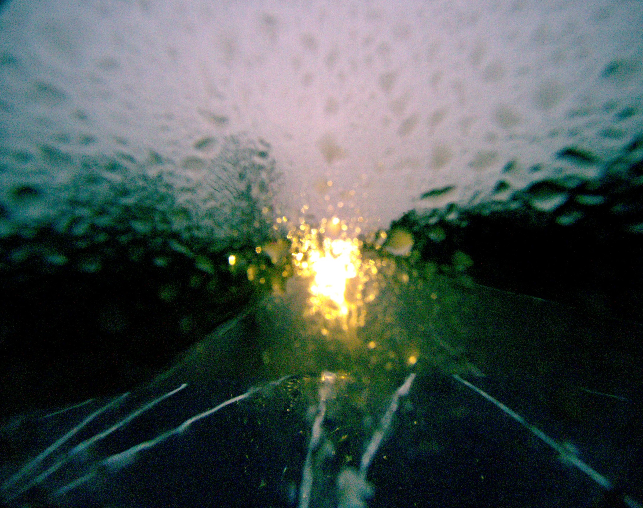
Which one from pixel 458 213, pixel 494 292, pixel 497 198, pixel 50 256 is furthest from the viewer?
pixel 50 256

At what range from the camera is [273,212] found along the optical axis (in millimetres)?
25130

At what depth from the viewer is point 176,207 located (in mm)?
65759

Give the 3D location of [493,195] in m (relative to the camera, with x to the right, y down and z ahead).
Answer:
(11.11, -3.72, 15.23)

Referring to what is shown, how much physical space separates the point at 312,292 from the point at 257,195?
62.7 feet

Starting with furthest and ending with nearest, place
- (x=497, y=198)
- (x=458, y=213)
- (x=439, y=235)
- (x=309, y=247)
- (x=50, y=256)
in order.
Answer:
(x=309, y=247) > (x=50, y=256) > (x=458, y=213) > (x=439, y=235) > (x=497, y=198)

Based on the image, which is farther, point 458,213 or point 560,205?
point 458,213

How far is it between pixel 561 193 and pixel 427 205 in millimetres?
18481

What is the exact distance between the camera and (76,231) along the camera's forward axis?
42347 mm

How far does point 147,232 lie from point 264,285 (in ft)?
176

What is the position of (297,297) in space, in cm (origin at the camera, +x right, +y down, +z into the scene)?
(-80, 153, 861)

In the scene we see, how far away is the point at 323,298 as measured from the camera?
26.6 ft

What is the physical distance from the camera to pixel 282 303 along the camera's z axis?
7.63m

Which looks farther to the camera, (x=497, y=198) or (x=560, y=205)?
(x=497, y=198)

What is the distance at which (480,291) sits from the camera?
29.1 feet

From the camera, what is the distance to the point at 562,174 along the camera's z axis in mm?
12216

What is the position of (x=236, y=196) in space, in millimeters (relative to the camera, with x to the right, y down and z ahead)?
(-9057, -6153, 26669)

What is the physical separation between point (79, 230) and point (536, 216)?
61997 millimetres

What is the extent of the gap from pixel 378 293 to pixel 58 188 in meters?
57.1

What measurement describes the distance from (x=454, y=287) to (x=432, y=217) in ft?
69.1

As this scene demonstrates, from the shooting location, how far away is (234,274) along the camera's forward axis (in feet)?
50.7

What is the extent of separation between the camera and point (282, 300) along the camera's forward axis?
8.22 meters

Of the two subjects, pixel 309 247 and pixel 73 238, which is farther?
pixel 309 247
